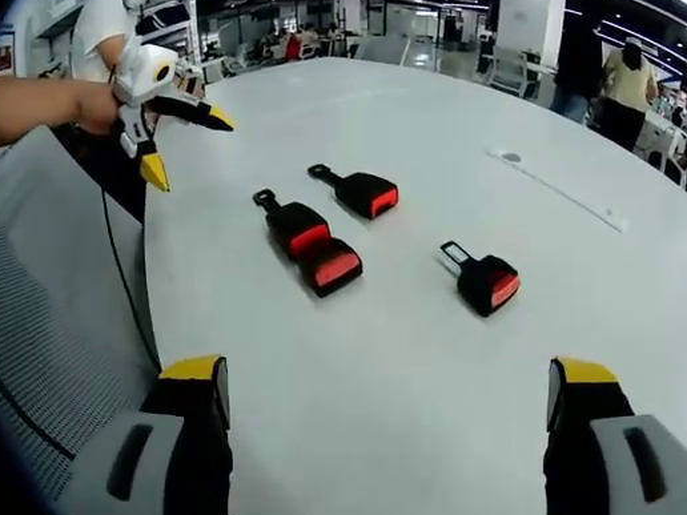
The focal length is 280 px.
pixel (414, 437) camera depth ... 16.7 centimeters
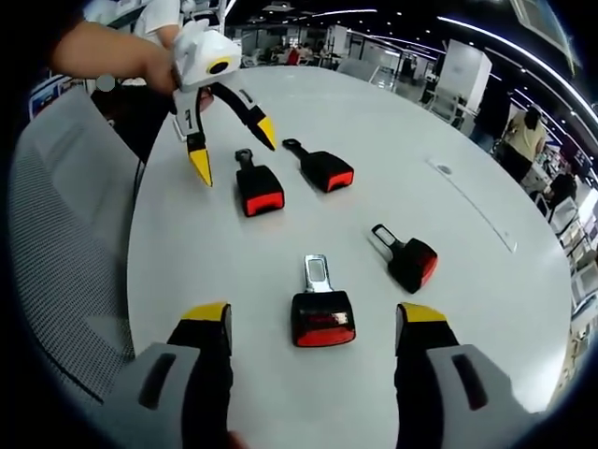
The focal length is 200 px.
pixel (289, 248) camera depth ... 20.9 centimeters
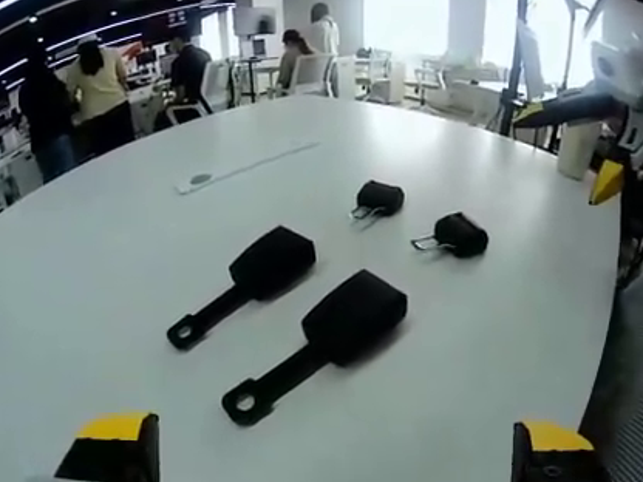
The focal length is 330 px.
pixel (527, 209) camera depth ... 41.5 centimeters
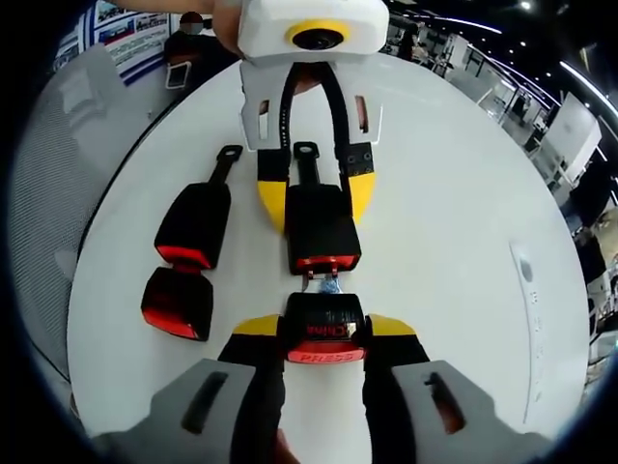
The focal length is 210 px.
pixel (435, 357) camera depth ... 12.5 centimeters
